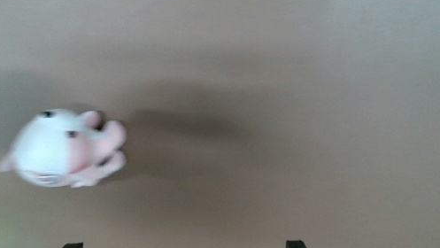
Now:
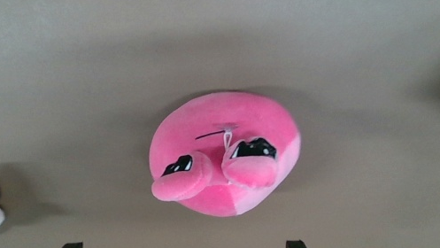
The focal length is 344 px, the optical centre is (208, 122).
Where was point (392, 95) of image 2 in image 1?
out of view
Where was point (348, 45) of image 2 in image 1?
out of view
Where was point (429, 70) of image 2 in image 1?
out of view
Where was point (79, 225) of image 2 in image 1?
[197, 183]
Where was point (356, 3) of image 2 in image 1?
out of view
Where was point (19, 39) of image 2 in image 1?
out of view
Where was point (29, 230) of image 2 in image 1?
[144, 180]
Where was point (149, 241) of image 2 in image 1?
[267, 211]
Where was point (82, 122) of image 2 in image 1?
[229, 78]
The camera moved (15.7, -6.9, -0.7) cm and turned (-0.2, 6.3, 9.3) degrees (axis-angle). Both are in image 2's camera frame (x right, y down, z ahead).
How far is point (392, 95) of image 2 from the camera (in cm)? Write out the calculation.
Same point in image 1: out of view, so can't triangulate
Depth ≈ 44.6 cm
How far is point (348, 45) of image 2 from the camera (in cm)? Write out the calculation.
Same point in image 1: out of view, so can't triangulate
Depth ≈ 43.6 cm
